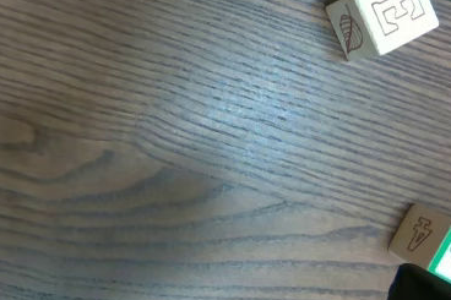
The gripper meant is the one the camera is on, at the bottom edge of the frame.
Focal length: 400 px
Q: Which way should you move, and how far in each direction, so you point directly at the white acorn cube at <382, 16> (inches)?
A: right by 3.6; up by 1.8
